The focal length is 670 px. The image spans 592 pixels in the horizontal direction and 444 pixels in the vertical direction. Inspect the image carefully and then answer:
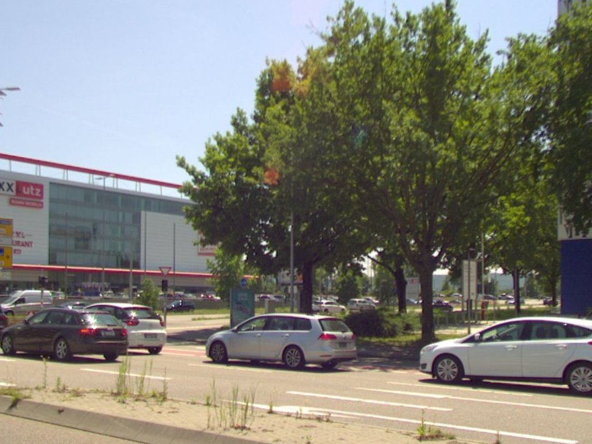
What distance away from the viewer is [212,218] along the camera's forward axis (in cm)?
3725

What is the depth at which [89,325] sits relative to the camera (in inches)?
668

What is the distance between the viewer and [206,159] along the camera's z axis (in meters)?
35.3

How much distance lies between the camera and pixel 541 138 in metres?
27.0

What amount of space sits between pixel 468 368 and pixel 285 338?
4907mm

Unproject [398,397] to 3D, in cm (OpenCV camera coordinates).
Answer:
(169, 287, 1117)

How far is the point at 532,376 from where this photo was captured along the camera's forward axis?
1327cm

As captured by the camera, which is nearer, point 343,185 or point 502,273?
point 343,185

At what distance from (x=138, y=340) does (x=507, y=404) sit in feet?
42.3

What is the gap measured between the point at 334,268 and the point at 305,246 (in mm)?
10530

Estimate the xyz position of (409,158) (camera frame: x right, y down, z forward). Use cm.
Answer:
(388, -211, 2392)

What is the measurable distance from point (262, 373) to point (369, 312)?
18.4 meters

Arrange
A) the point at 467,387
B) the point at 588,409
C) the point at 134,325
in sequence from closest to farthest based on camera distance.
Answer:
the point at 588,409, the point at 467,387, the point at 134,325

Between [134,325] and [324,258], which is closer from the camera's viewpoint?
[134,325]

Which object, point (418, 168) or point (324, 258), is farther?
point (324, 258)

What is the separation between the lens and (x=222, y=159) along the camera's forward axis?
34.6 meters

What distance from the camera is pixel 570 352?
509 inches

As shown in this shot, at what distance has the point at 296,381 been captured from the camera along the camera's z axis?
13.9 m

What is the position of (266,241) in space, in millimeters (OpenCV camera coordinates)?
(-1797, 1137, 39726)

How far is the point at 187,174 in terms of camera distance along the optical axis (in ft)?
119

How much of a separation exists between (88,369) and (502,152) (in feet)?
60.0

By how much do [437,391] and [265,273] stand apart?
81.5 ft

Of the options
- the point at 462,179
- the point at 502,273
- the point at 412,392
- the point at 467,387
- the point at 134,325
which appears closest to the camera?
the point at 412,392
